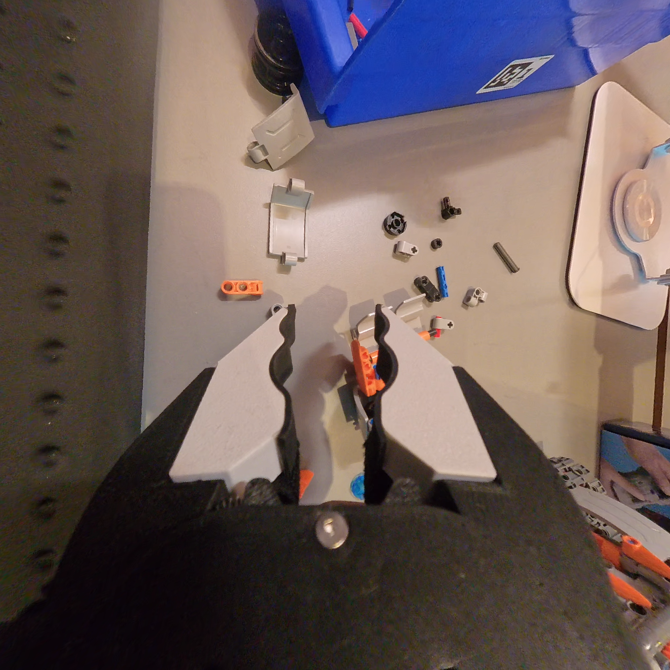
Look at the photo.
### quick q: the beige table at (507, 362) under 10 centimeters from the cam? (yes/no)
no

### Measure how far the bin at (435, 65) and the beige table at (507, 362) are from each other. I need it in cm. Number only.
21.6

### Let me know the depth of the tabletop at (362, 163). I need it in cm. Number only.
19.3

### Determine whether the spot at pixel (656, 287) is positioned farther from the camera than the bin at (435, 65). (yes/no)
yes

